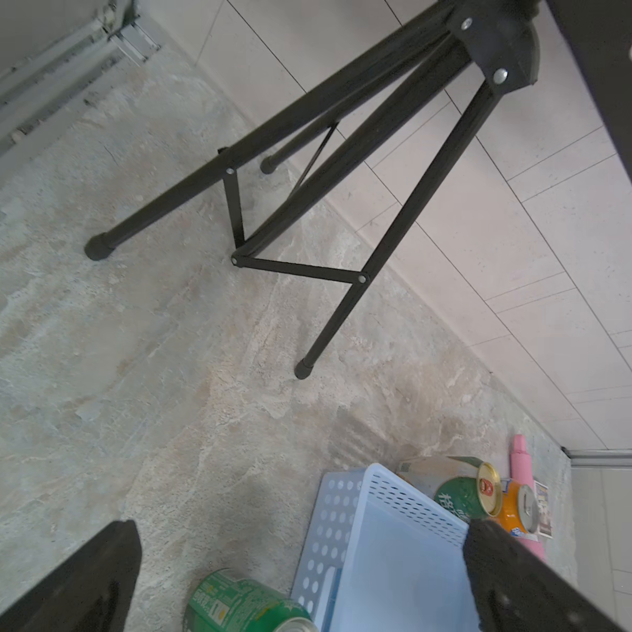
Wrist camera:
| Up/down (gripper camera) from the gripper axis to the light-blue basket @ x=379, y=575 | Down. |
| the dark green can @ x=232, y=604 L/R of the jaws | Left. |
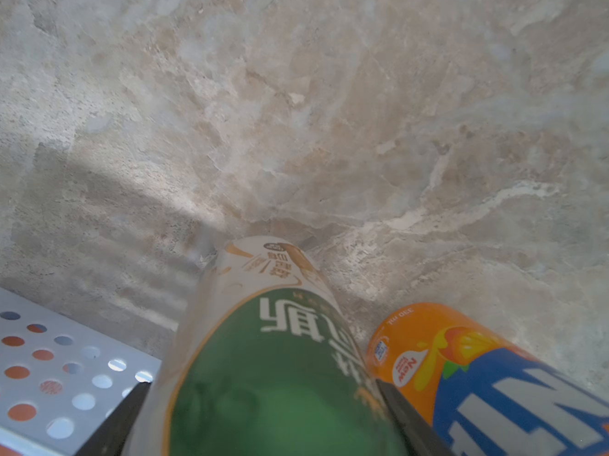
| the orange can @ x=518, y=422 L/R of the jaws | Right. |
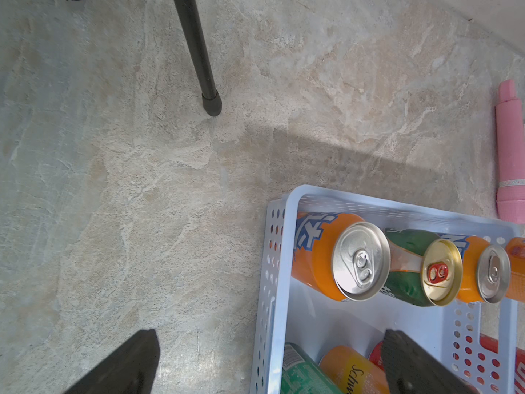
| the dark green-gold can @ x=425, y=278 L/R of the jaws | Right. |
